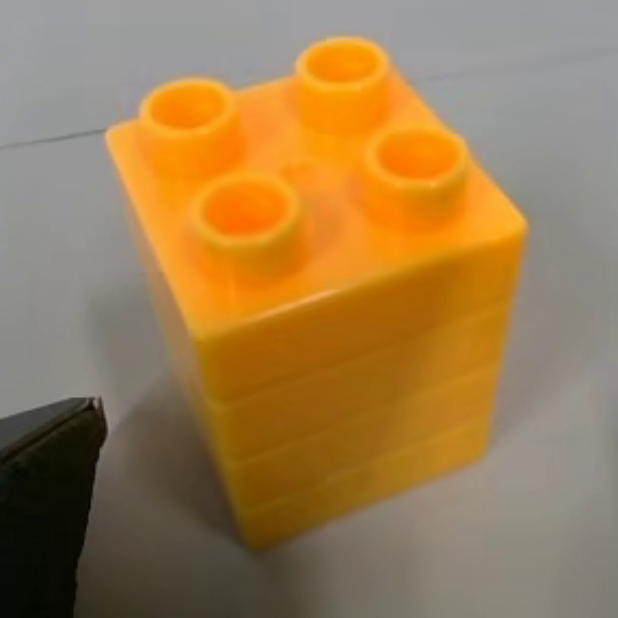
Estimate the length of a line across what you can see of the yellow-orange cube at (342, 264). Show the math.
Actual span ~ 5.1 cm
Edges: (279, 81), (417, 482)
Span in the image = sqrt((417 - 279)**2 + (482 - 81)**2) = 424 px
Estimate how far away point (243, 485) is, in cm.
9.2
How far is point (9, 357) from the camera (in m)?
0.121
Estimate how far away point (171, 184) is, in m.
0.088
